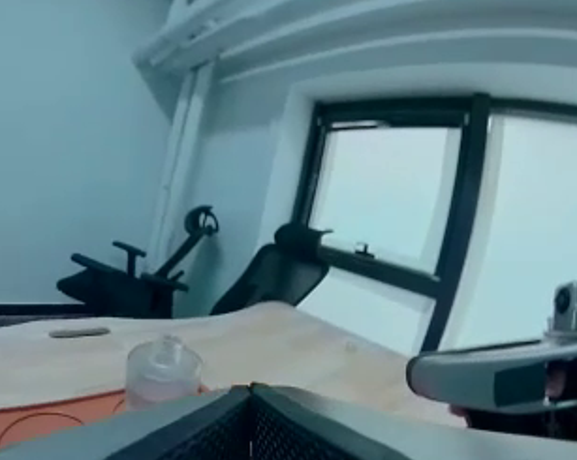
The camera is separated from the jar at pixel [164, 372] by 0.192 meters.
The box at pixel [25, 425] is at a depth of 0.143 meters.
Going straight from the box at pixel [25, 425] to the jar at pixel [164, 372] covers 0.137 meters.
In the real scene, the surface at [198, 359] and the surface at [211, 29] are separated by 1.791 meters, point to point.
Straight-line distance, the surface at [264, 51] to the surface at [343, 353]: 1.692 meters.
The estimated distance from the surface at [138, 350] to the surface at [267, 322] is 0.584 meters.
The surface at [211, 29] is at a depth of 1.427 meters.
